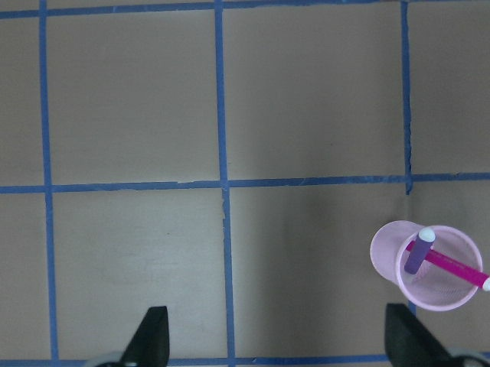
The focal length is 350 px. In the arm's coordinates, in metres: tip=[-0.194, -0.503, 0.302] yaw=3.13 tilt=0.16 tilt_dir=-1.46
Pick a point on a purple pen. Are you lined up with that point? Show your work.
Purple pen: pixel (426, 237)
Spot straight below the gripper: (263, 239)
Gap right in the image ~ 0.159 m
Gap up in the image ~ 0.012 m
Image right, in the arm's axes = (cos(yaw), sin(yaw)) = (cos(3.13), sin(3.13)) = (-1.000, 0.012)
Image up, in the arm's axes = (-sin(yaw), cos(yaw)) = (-0.012, -1.000)
Move = gap right * image right + gap up * image up = 0.159 * (-1.000, 0.012) + 0.012 * (-0.012, -1.000) = (-0.159, -0.010) m
New position = tip + move = (-0.194, -0.503) + (-0.159, -0.010) = (-0.353, -0.513) m
Length of the move = sqrt((-0.159)**2 + (-0.010)**2) = 0.159 m
Lined up (within 0.02 m)? 0.159 >= 0.02, so no
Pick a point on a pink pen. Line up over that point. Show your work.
Pink pen: pixel (473, 275)
Spot straight below the gripper: (263, 239)
Gap right in the image ~ 0.210 m
Gap up in the image ~ -0.029 m
Image right, in the arm's axes = (cos(yaw), sin(yaw)) = (cos(3.13), sin(3.13)) = (-1.000, 0.012)
Image up, in the arm's axes = (-sin(yaw), cos(yaw)) = (-0.012, -1.000)
Move = gap right * image right + gap up * image up = 0.210 * (-1.000, 0.012) + (-0.029) * (-0.012, -1.000) = (-0.210, 0.032) m
New position = tip + move = (-0.194, -0.503) + (-0.210, 0.032) = (-0.404, -0.471) m
Length of the move = sqrt((-0.210)**2 + 0.032**2) = 0.212 m
Lined up to begin with (within 0.02 m)? 0.212 >= 0.02, so no
